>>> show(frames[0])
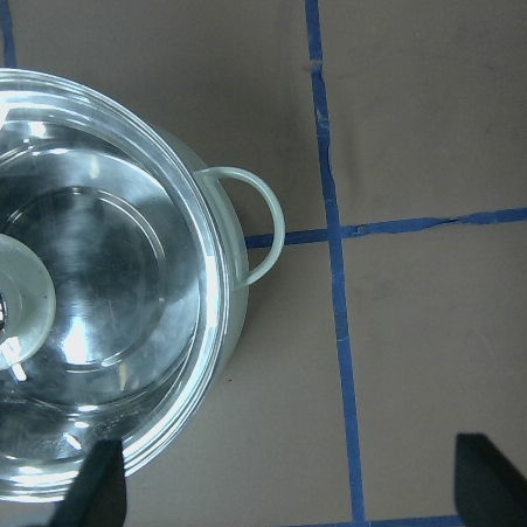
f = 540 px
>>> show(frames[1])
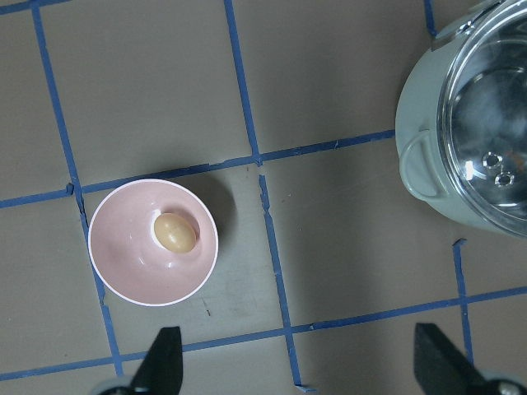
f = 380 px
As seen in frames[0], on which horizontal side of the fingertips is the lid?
left

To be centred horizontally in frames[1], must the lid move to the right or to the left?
left

